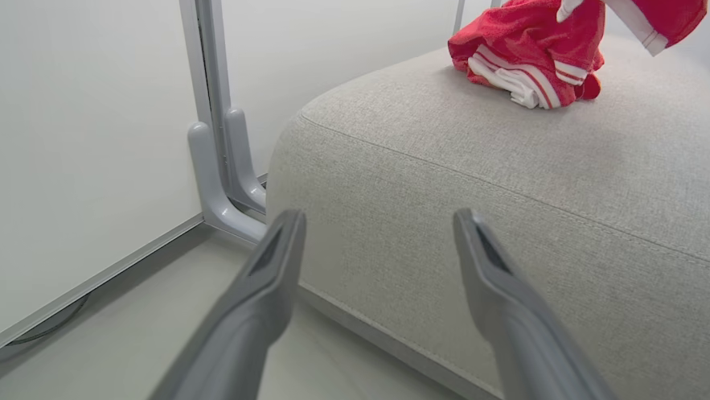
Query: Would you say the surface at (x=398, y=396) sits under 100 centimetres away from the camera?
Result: Yes.
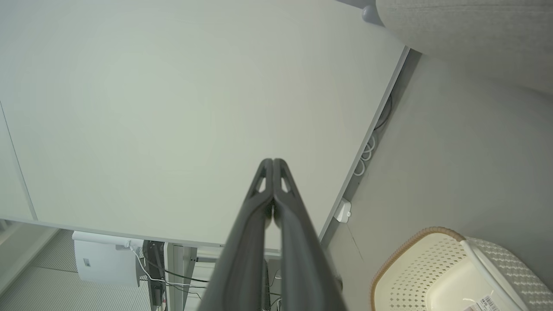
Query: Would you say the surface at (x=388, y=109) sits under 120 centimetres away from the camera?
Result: Yes.
